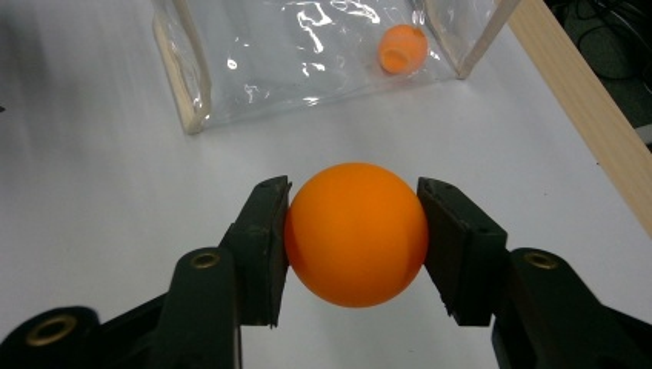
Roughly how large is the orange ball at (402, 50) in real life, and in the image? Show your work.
Physical span ≈ 3.7 cm
Edge pixels: (402, 25), (402, 73)
Apparent span = 73 - 25 = 48 px
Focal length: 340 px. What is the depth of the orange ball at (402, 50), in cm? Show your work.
Depth = focal length × physical span / apparent span = 340 × 3.7 / 48 = 26.2 cm
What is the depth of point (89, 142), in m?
0.230
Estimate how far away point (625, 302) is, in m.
0.257
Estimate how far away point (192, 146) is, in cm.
24.1
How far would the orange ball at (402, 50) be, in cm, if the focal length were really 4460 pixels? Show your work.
Depth = focal length × physical span / apparent span = 4460 × 3.7 / 48 = 343.8 cm
